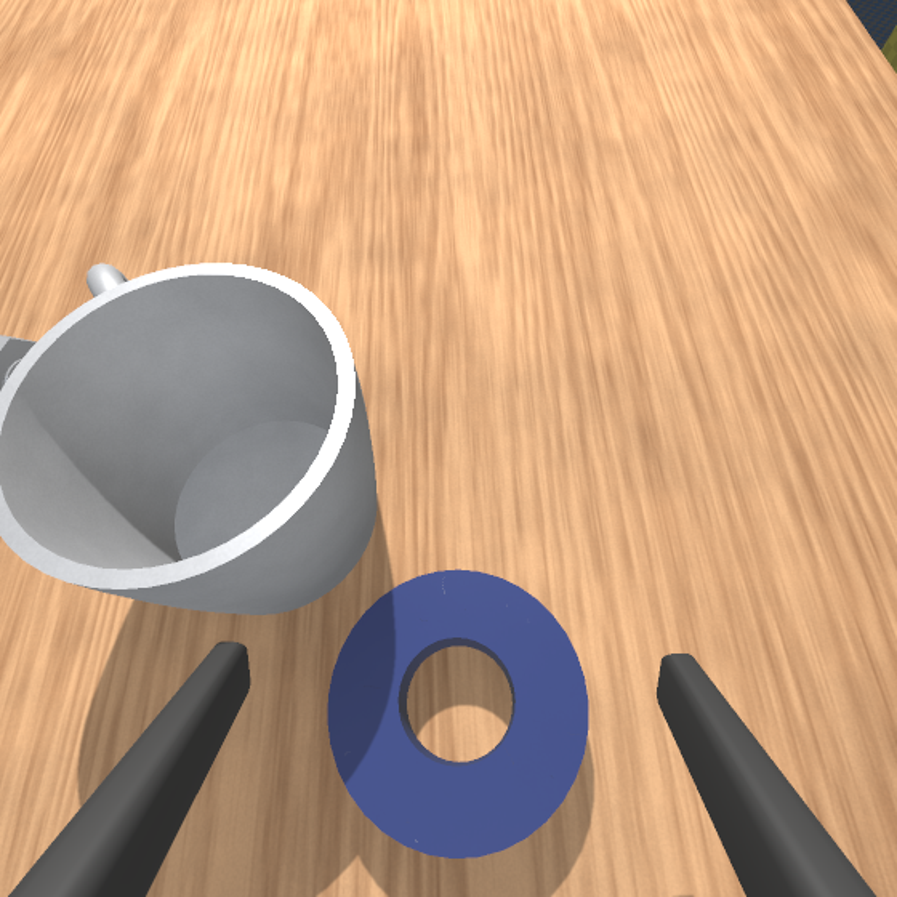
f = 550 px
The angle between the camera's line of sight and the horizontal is 63°.
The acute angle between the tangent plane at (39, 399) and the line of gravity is 2°.
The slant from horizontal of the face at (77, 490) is 85°.
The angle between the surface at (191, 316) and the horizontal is 86°.
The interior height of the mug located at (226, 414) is 2.7 in.
